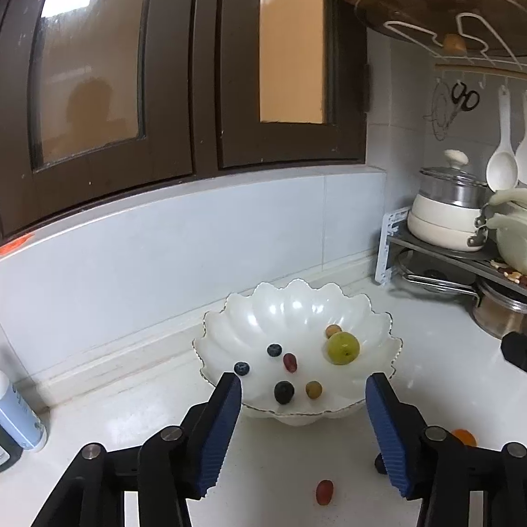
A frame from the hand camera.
Between the white scalloped bowl @ (x=292, y=317) and the dark berry @ (x=284, y=389), what's the distance, in centimetres?
Answer:
about 17cm
Give me the width of the green fruit @ (x=344, y=347), please. Use centimetres.
Answer:
about 5cm
Report the depth value at the dark berry @ (x=284, y=389). Use centimetres.
Answer:
about 35cm
Let me know the depth of the white scalloped bowl. Use centimetres.
Answer:
about 50cm
